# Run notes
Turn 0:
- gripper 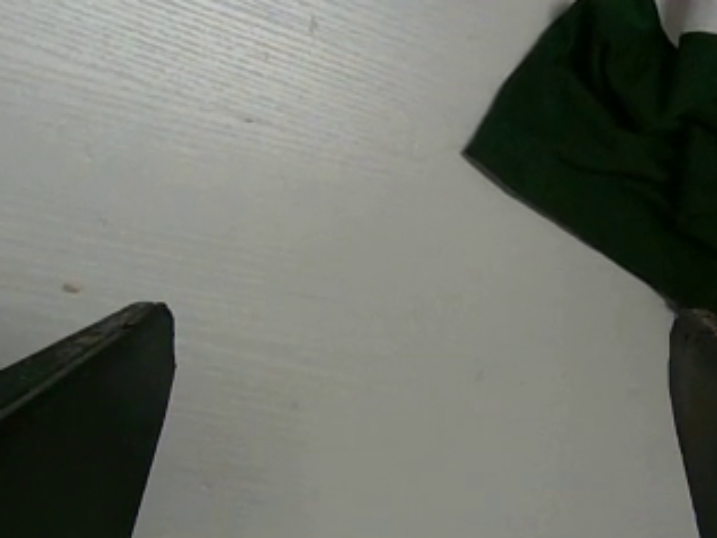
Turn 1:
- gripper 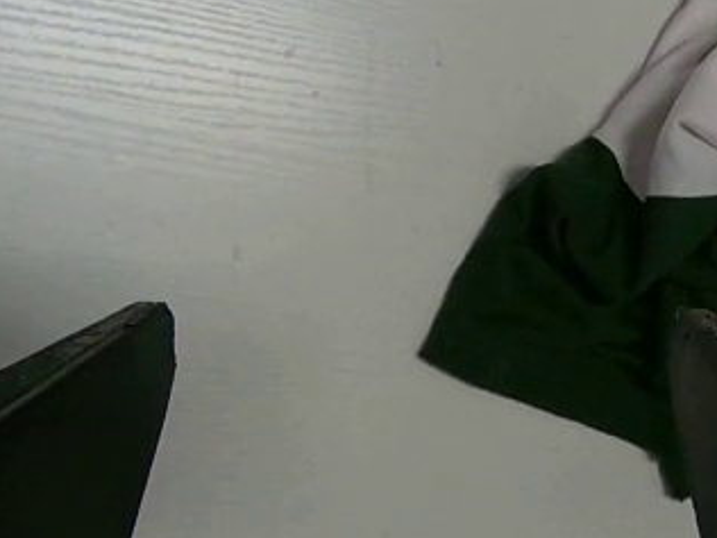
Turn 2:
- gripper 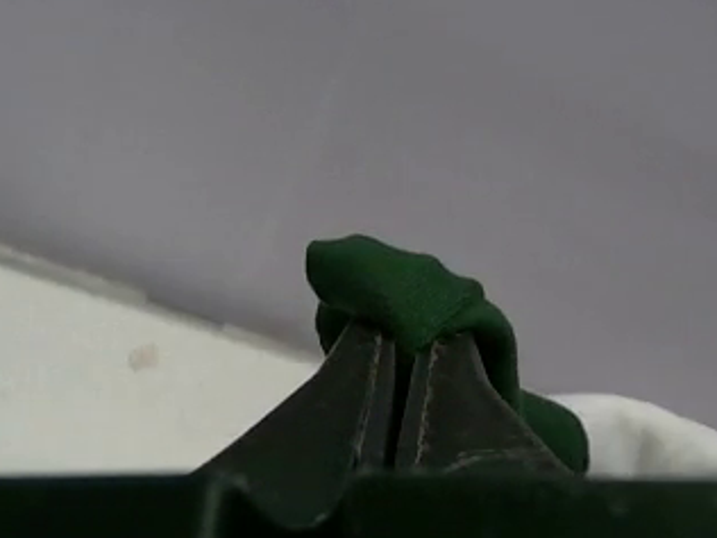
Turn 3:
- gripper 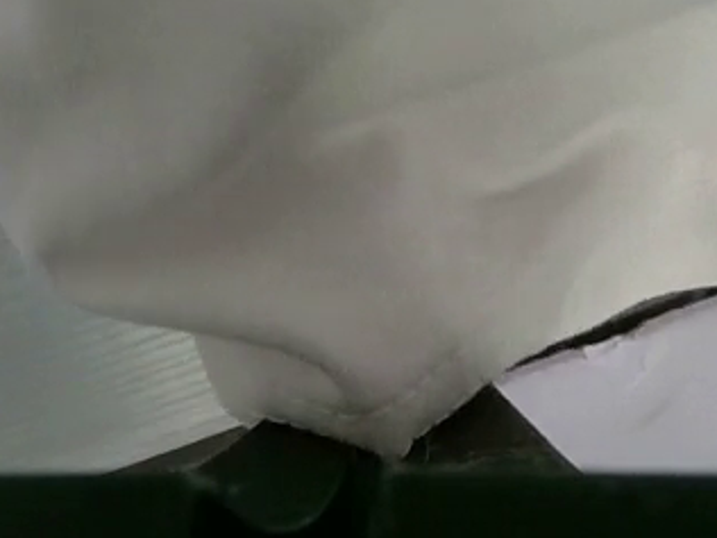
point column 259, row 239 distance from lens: 0.110 m.
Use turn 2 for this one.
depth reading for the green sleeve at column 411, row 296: 0.135 m.
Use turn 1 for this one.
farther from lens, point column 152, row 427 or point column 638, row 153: Point column 638, row 153.
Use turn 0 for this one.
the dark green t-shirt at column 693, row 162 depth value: 0.446 m.
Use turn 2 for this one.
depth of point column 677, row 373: 0.913 m.
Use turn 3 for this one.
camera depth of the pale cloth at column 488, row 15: 0.104 m.
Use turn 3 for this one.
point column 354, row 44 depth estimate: 0.100 m.
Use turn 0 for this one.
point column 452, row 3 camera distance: 0.418 m.
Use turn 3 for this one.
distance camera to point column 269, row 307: 0.111 m.
